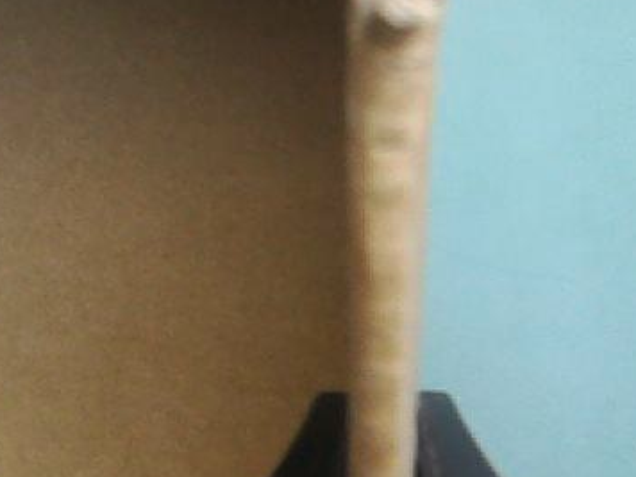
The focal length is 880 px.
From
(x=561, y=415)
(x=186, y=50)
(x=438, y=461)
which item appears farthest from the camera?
(x=561, y=415)

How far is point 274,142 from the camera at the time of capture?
0.533 ft

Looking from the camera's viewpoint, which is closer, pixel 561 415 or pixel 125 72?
pixel 125 72

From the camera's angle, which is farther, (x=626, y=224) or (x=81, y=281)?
(x=626, y=224)

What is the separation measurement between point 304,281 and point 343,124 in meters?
0.031

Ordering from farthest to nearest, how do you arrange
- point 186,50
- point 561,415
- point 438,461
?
point 561,415 > point 186,50 > point 438,461

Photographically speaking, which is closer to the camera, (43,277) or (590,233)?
(43,277)

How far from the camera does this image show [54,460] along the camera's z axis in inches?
7.33

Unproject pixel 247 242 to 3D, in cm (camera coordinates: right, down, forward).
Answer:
(-1.3, 0.1, 16.8)

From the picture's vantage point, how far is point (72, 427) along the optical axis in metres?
0.184

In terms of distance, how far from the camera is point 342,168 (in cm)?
16.2

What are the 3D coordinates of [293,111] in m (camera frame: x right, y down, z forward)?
(-0.004, -0.023, 0.160)

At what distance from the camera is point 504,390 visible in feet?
0.952

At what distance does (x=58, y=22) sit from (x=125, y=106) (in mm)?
19

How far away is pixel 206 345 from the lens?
0.175m

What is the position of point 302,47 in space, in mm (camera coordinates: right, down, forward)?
(-3, -34, 157)

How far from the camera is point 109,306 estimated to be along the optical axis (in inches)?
6.93

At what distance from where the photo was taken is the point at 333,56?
15.7 cm

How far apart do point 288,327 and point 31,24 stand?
7.3 cm

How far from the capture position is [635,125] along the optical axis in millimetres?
304

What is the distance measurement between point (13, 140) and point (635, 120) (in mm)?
217

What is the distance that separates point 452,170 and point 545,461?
101mm
